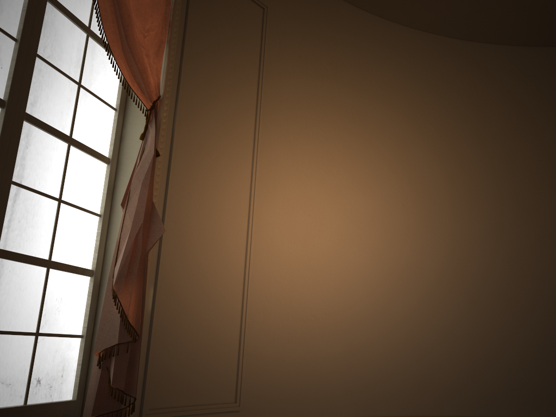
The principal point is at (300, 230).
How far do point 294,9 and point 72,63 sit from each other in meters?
1.95

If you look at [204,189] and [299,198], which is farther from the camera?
[299,198]

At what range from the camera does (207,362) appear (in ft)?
9.05

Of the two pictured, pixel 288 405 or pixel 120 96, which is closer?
pixel 120 96

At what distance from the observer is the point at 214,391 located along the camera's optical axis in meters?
2.77

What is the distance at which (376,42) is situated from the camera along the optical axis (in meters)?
4.24

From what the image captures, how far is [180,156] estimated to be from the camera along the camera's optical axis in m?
2.77

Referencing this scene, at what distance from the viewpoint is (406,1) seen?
4.12 meters

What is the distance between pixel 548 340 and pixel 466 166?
1.61 m

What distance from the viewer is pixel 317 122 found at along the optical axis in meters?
3.73

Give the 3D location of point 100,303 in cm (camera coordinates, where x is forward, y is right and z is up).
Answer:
(250, -103, -38)

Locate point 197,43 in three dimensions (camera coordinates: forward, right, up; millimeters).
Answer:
(2972, -635, 1158)

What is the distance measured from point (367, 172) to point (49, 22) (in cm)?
244

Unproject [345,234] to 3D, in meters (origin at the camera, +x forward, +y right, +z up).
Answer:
(3.68, 0.34, -0.03)

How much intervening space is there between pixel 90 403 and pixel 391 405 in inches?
86.4

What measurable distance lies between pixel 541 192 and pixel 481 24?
1610 mm

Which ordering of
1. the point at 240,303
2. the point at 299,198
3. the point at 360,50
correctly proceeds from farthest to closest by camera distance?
1. the point at 360,50
2. the point at 299,198
3. the point at 240,303

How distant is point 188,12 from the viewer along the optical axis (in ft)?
9.52

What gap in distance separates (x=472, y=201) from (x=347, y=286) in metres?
1.46

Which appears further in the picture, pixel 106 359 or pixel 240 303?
pixel 240 303

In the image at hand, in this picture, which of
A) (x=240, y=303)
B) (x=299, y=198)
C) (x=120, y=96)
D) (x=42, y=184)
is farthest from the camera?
(x=299, y=198)

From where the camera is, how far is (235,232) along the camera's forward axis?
9.99ft

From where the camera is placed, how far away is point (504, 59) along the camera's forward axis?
459 centimetres
